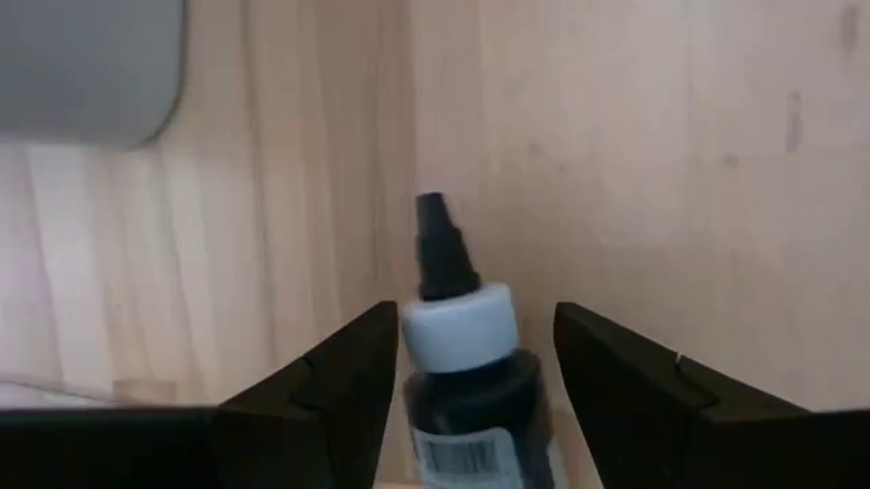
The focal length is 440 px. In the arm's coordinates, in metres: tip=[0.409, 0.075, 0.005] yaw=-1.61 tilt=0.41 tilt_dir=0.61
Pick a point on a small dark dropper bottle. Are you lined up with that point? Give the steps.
Small dark dropper bottle: pixel (476, 394)
Going straight down, the gripper lands at: (479, 325)
Error right in the picture ≈ 0.003 m
Error up in the picture ≈ -0.009 m
Picture right, in the arm's axes = (cos(yaw), sin(yaw)) = (cos(-1.61), sin(-1.61)) = (-0.039, -0.999)
Picture up, in the arm's axes = (-sin(yaw), cos(yaw)) = (0.999, -0.039)
Move = error right · picture right + error up · picture up = 0.003 · (-0.039, -0.999) + (-0.009) · (0.999, -0.039) = (-0.009, -0.003) m
Goal = tip + move = (0.409, 0.075) + (-0.009, -0.003) = (0.400, 0.072) m
Length of the move = √((-0.009)² + (-0.003)²) = 0.009 m
Lined up (within 0.02 m)? 0.009 < 0.02, so yes
